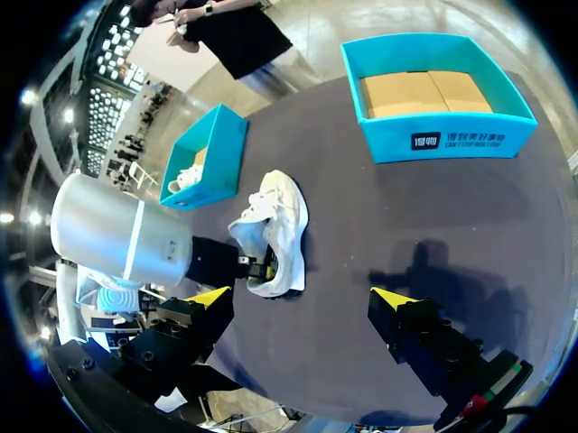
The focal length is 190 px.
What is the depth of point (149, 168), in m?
3.963
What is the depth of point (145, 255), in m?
0.144
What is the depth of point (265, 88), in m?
0.873
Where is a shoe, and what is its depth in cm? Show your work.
Pixel: (282, 217)
Edge pixels: (236, 240), (305, 228)
Size in pixels = sqrt((305 - 236)**2 + (240 - 228)**2) = 70 px
True size ~ 14.8 cm
Distance = focal length * true size / size in pixels = 190 * 14.8 / 70 = 40.2 cm
